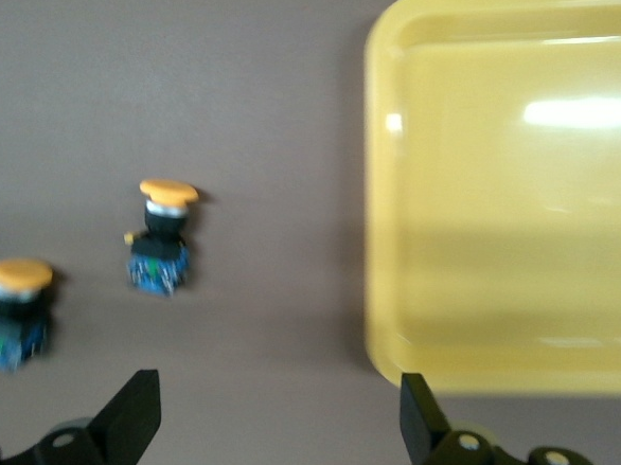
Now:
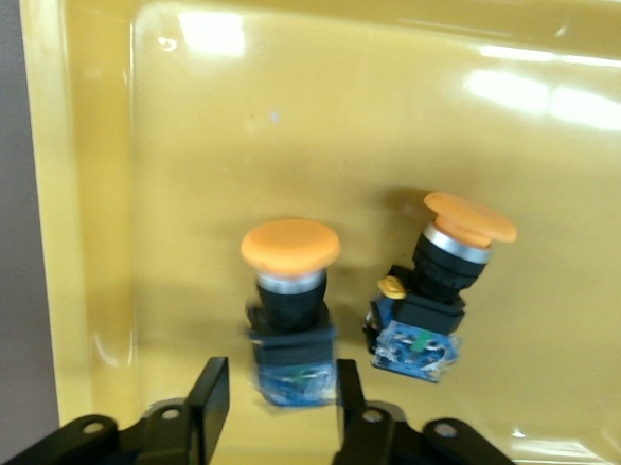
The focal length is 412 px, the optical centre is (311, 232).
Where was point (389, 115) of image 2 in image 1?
[555, 90]
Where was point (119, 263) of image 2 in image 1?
[394, 204]
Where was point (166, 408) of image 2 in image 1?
on the gripper
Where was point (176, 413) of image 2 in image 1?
on the gripper
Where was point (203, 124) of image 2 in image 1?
[440, 112]
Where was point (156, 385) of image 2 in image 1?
[410, 294]
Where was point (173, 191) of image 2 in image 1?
[422, 156]
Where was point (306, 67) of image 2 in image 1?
[501, 69]
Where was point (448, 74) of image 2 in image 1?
[592, 58]
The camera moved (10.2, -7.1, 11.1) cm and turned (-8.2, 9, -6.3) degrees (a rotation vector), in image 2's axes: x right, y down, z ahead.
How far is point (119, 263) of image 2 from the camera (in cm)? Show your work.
Match in image 1: (394, 204)
Lens distortion: small
Corrected for the turn = (394, 204) rotated by (8.2, -9, 6.3) degrees = (335, 151)
Shift in x = 335 - 119 = 216 px
Pixels from centre = 335 - 311 = 24 px
Depth = (focal length · move right - pixels from centre · move ahead) / shift = (412 · 10.2 - 24 · 11.1) / 216 = (4202.4 - 266.4) / 216 = 3936 / 216 = 18.2 cm
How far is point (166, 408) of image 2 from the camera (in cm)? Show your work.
Match in image 1: it moves with the camera, so can't triangulate
Depth ≈ 12.0 cm
